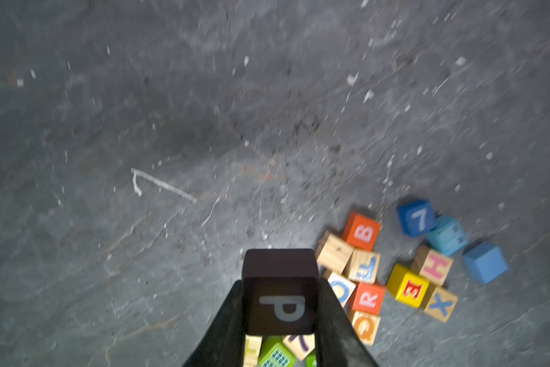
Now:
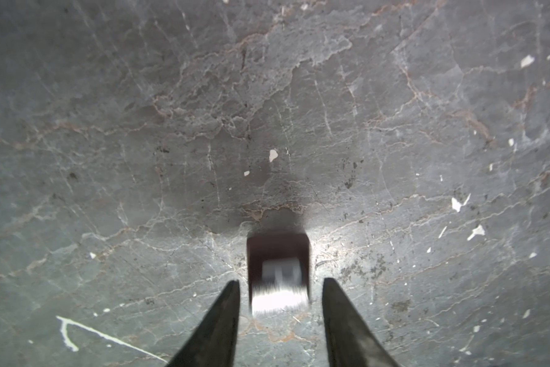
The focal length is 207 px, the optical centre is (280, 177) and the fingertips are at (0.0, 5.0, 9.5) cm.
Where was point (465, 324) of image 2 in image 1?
[381, 160]
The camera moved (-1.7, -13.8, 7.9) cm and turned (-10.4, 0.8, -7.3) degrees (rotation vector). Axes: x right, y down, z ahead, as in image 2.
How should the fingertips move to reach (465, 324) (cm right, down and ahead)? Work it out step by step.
Same point in image 1: (381, 160)
Lens distortion: small
With the camera's turn undone = (381, 160) rotated by (10.4, -0.8, 7.3) degrees = (384, 135)
Parallax in y = 135 − 324 = -189 px
Pixels from centre = 135 − 177 = -42 px
Depth = (focal length × move down − pixels from centre × move ahead) ÷ parallax = (207 × (-13.8) − (-42) × 7.9) ÷ (-189) = (-2856.6 − (-331.8)) ÷ (-189) = -2524.8 ÷ (-189) = 13.4 cm
Right of the camera ≈ 12.0 cm
Down from the camera ≈ 9.0 cm
Offset = (right, down, depth) − fingertips = (12.0, 9.0, 13.4) − (0.0, 5.0, 9.5) = (12.0, 4.0, 3.9) cm
Between the fingers? no
